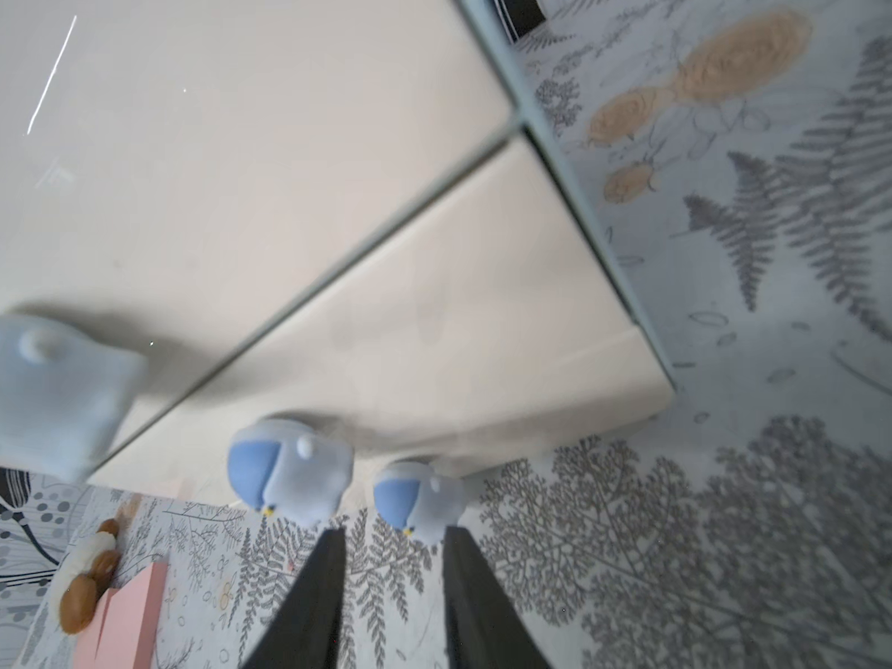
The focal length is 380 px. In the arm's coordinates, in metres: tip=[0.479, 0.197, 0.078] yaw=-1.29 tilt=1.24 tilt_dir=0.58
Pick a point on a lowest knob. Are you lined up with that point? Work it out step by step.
Lowest knob: at (416, 502)
Going straight down, the gripper lands at: (505, 577)
Gap right in the picture ≈ -0.010 m
Gap up in the picture ≈ 0.017 m
Picture right, in the arm's axes = (cos(yaw), sin(yaw)) = (cos(-1.29), sin(-1.29)) = (0.277, -0.961)
Picture up, in the arm's axes = (-sin(yaw), cos(yaw)) = (0.961, 0.277)
Move = gap right × picture right + gap up × picture up = -0.010 × (0.277, -0.961) + 0.017 × (0.961, 0.277) = (0.014, 0.014) m
Goal = tip + move = (0.479, 0.197) + (0.014, 0.014) = (0.493, 0.211) m
Length of the move = √(0.014² + 0.014²) = 0.01980 m
Lined up (within 0.02 m)? 0.01980 < 0.02, so yes
